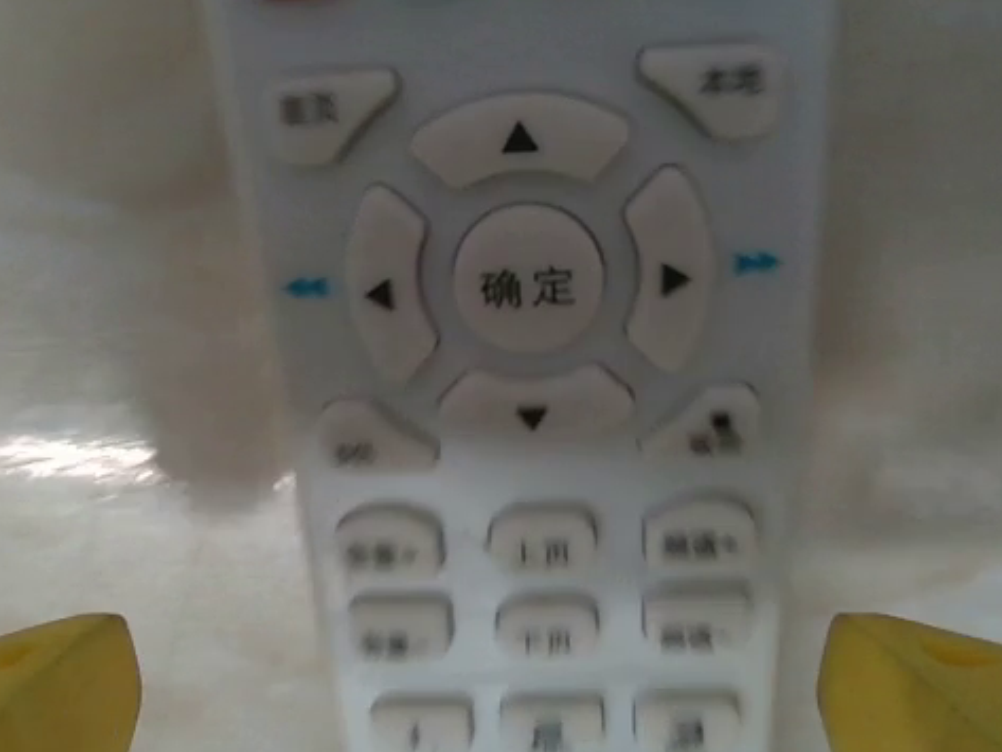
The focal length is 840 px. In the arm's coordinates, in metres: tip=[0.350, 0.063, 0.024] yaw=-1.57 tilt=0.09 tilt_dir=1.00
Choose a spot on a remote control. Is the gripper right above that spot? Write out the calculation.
Remote control: pixel (524, 58)
Spot straight below the gripper: (480, 656)
Error right in the picture ≈ 0.003 m
Error up in the picture ≈ 0.064 m
Picture right, in the arm's axes = (cos(yaw), sin(yaw)) = (cos(-1.57), sin(-1.57)) = (0.001, -1.000)
Picture up, in the arm's axes = (-sin(yaw), cos(yaw)) = (1.000, 0.001)
Move = error right × picture right + error up × picture up = 0.003 × (0.001, -1.000) + 0.064 × (1.000, 0.001) = (0.064, -0.003) m
New position = tip + move = (0.350, 0.063) + (0.064, -0.003) = (0.414, 0.060) m
Distance to move = √(0.064² + (-0.003)²) = 0.064 m
Lined up (within 0.02 m)? 0.064 ≥ 0.02, so no
